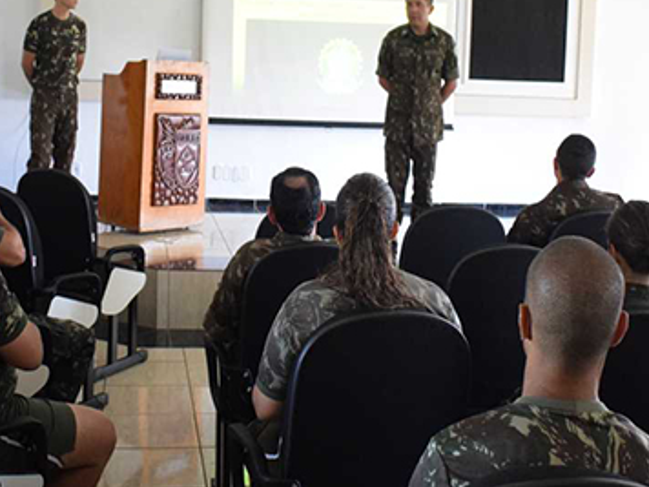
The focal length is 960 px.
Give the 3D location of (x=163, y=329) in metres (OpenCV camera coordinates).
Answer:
(-0.84, 0.44, 4.96)

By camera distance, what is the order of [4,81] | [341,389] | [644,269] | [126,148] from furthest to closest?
[4,81] > [126,148] > [644,269] > [341,389]

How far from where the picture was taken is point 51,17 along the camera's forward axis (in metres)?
6.55

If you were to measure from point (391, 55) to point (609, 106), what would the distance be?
11.1 ft

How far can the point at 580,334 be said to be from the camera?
138 centimetres

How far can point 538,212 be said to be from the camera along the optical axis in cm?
366

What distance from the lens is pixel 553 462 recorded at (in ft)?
4.27

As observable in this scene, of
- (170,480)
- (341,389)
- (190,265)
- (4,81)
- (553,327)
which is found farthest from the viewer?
(4,81)

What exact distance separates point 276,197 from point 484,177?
629 centimetres

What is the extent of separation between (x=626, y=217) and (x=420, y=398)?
792 mm

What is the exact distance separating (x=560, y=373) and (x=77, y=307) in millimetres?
1949

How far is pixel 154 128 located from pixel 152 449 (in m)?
2.98

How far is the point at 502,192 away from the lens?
885 centimetres

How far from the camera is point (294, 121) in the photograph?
27.4 feet

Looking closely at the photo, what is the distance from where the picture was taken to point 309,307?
2040mm

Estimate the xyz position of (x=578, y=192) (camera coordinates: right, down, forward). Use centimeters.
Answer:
(97, -20, 368)

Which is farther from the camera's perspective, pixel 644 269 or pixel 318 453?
pixel 644 269

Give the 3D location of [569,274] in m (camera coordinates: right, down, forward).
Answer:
(0.36, 0.04, 1.41)

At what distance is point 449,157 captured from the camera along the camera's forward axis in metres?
8.70

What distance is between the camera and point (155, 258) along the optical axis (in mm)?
5222

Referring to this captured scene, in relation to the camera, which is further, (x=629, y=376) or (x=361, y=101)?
(x=361, y=101)

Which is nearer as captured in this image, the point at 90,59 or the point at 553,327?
the point at 553,327

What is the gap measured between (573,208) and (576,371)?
235 cm
